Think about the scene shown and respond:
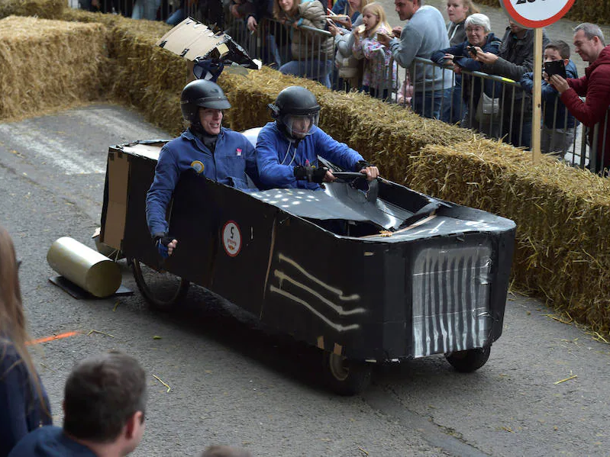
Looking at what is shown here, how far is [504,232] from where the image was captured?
248 inches

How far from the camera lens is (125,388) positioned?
3031 mm

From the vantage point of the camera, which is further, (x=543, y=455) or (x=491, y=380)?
(x=491, y=380)

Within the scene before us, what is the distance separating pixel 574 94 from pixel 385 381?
3.60 metres

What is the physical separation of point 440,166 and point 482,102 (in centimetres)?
151

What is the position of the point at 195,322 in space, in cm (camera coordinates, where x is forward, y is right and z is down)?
(779, -88, 76)

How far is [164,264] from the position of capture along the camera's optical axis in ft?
25.0

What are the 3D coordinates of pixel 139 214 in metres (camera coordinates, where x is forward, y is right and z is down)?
(7.80, -1.33, -0.12)

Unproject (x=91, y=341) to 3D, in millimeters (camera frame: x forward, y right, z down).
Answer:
(7252, -1594, 845)

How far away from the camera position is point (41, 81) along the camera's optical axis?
49.5ft

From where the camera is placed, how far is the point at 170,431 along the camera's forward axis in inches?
233

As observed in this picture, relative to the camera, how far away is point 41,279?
855cm

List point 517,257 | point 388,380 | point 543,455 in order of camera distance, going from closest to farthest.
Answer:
point 543,455, point 388,380, point 517,257

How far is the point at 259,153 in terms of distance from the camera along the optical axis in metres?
7.45

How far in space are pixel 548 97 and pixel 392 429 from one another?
448 centimetres

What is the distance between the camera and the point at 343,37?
39.0 ft

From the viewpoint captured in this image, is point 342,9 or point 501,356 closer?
point 501,356

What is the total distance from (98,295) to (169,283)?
717 mm

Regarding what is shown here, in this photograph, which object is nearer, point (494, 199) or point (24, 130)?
point (494, 199)

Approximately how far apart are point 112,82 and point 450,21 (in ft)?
21.9

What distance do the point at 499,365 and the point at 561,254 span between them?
51.7 inches

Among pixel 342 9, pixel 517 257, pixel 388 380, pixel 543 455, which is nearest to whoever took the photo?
pixel 543 455

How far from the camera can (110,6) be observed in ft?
61.4
